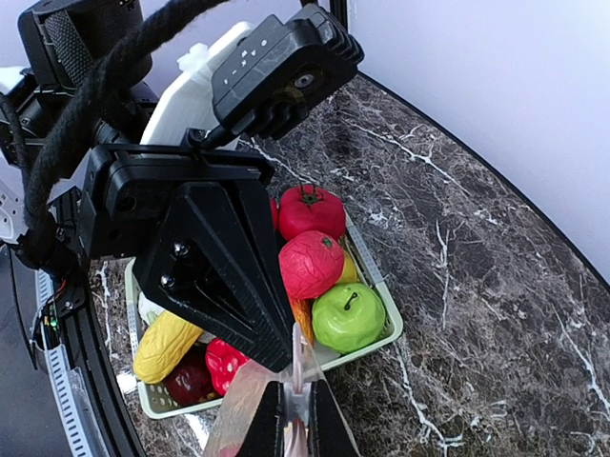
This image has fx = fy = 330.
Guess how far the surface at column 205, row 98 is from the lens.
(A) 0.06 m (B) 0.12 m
(B) 0.12 m
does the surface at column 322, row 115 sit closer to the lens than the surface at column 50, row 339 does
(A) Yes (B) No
(B) No
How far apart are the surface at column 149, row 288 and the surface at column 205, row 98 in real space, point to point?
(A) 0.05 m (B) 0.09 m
(B) 0.09 m
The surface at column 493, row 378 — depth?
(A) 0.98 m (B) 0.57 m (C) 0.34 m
(C) 0.34 m
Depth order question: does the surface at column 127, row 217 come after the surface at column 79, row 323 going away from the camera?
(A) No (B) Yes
(A) No
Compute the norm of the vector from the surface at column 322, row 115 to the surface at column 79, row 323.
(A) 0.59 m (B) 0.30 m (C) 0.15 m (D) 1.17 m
(A) 0.59 m
